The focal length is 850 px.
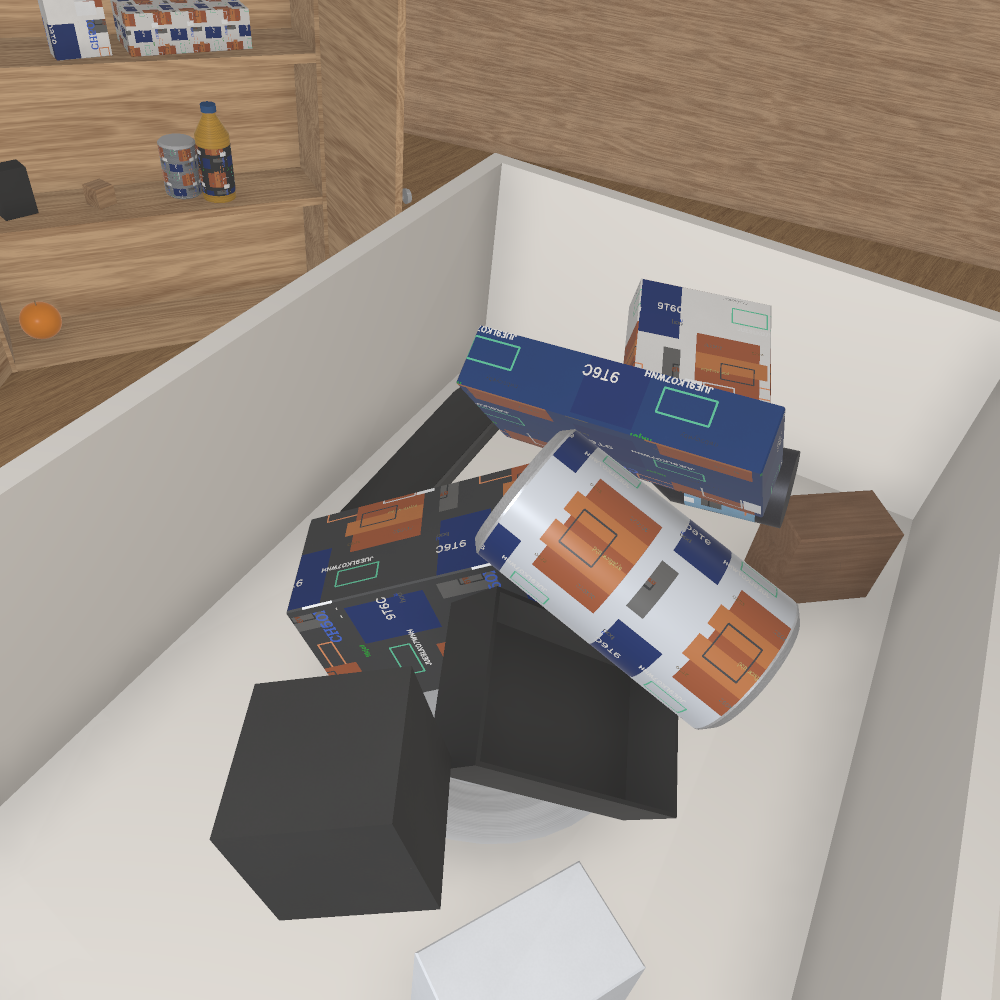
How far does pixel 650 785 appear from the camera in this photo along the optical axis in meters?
0.406

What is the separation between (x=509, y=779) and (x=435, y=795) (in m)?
0.046

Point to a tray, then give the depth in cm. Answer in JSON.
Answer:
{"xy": [551, 714], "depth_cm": 40.2}

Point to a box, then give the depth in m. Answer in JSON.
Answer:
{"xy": [701, 338], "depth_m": 0.510}

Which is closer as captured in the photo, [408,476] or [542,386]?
[542,386]

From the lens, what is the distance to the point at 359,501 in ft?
1.895

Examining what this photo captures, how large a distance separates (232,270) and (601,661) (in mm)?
1860

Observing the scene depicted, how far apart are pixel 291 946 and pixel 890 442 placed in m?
0.505

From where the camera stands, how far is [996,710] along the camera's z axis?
0.317 metres

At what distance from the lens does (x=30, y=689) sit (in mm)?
408

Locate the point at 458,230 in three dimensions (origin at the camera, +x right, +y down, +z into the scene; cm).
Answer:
(-3.0, -19.5, 61.5)

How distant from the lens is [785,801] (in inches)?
18.33

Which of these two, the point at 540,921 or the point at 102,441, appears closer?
the point at 540,921

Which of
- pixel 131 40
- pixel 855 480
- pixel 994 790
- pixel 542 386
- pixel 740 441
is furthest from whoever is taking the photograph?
pixel 131 40

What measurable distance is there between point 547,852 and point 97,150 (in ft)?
5.878

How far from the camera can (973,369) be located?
55.8 cm

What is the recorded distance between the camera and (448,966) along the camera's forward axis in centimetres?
31.9

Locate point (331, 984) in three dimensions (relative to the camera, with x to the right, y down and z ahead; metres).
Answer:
(-0.075, 0.216, 0.380)

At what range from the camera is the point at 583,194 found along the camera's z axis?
61.8cm
